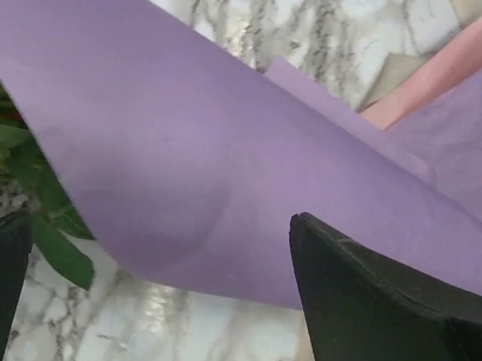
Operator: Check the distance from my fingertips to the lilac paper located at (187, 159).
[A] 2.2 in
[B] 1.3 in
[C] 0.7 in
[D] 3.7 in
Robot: B
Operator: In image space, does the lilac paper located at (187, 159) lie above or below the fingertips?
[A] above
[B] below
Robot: A
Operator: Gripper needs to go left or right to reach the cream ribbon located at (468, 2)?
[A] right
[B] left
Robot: A
